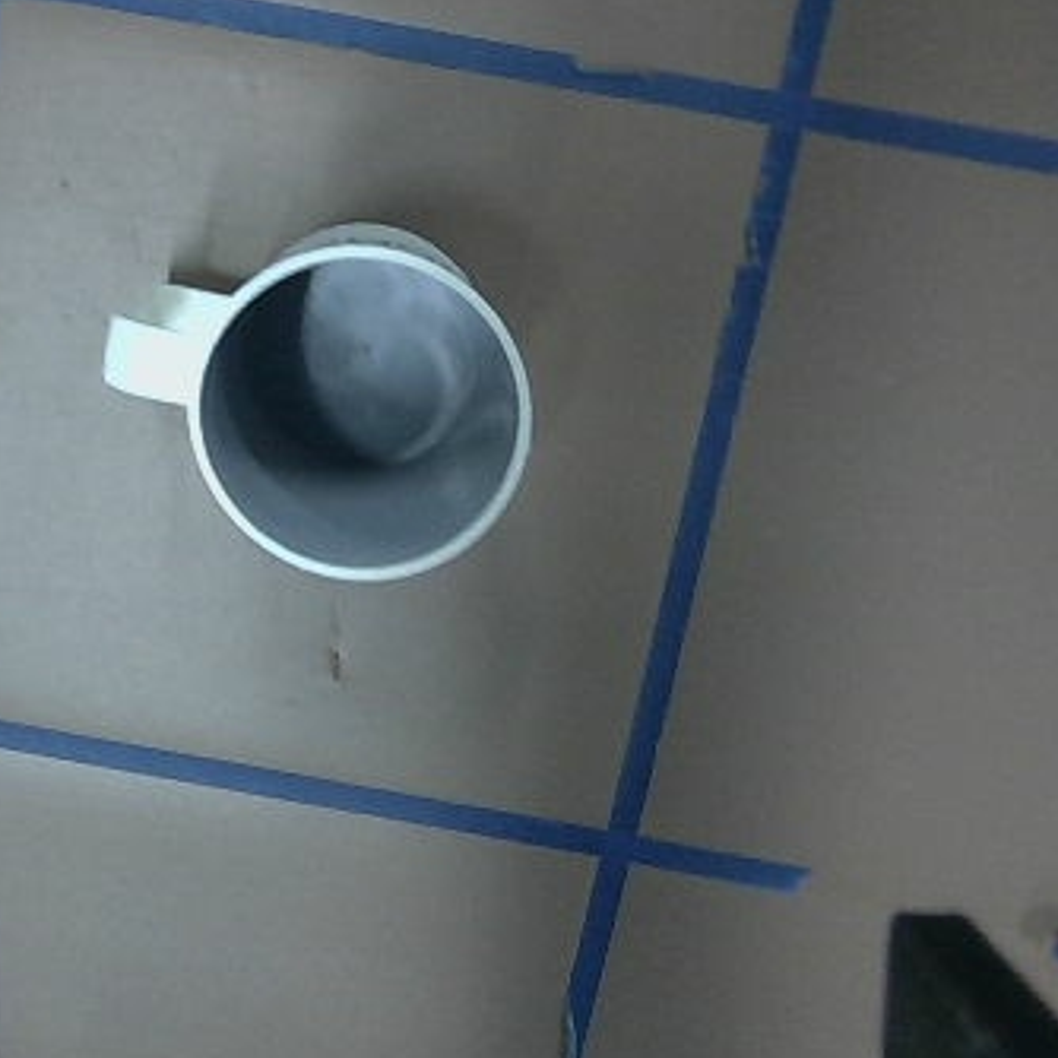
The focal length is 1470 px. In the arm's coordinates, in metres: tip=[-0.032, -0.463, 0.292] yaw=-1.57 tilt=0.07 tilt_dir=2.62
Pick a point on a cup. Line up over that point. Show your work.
Cup: pixel (362, 410)
Where the gripper would land: (392, 437)
Offset right in the image ≈ -0.009 m
Offset up in the image ≈ 0.009 m
Image right, in the arm's axes = (cos(yaw), sin(yaw)) = (cos(-1.57), sin(-1.57)) = (0.001, -1.000)
Image up, in the arm's axes = (-sin(yaw), cos(yaw)) = (1.000, 0.001)
Move = offset right × image right + offset up × image up = -0.009 × (0.001, -1.000) + 0.009 × (1.000, 0.001) = (0.009, 0.009) m
Goal = tip + move = (-0.032, -0.463) + (0.009, 0.009) = (-0.023, -0.454) m
Length of the move = √(0.009² + 0.009²) = 0.013 m
Lined up before moving (within 0.02 m)? 0.013 < 0.02, so yes
